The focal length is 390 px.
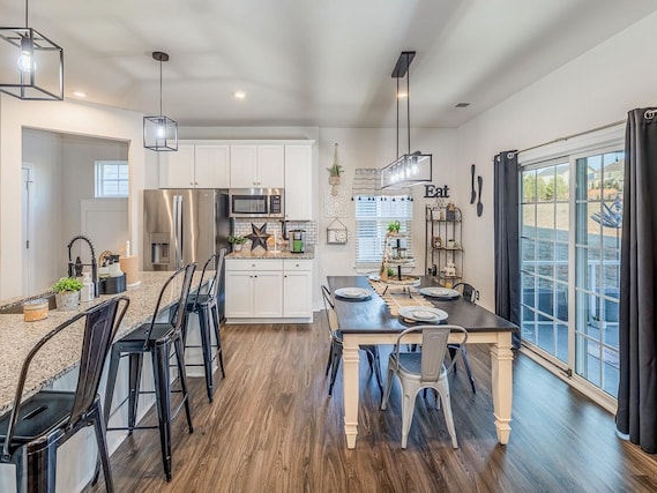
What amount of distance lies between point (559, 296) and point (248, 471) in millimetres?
3050

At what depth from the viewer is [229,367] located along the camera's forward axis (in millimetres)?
3657

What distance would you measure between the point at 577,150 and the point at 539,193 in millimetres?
703

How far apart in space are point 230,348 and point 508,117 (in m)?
3.92

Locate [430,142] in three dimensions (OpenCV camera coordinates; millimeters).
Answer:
(1505, -1543, 5865)

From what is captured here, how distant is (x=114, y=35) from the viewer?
2.81 metres

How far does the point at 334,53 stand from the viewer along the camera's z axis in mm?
3131

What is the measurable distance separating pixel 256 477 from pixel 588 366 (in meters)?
2.78

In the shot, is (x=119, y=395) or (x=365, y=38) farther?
(x=365, y=38)

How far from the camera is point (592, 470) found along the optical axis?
86.9 inches

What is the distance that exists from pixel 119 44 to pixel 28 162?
3.51 m

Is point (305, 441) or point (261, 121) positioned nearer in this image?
point (305, 441)

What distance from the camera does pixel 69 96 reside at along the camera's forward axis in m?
4.18

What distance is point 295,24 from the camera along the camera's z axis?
2679 mm

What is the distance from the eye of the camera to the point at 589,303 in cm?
326

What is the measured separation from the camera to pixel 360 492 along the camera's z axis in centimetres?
202

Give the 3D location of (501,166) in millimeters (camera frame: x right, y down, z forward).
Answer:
(1849, -852, 4244)

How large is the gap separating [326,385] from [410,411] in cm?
103

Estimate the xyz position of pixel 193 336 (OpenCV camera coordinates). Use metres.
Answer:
(-1.15, 0.77, 3.31)

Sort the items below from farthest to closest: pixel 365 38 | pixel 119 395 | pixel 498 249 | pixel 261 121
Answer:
pixel 261 121
pixel 498 249
pixel 365 38
pixel 119 395

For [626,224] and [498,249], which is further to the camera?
[498,249]

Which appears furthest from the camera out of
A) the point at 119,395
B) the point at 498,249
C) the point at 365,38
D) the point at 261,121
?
the point at 261,121

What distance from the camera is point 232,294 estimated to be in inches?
198
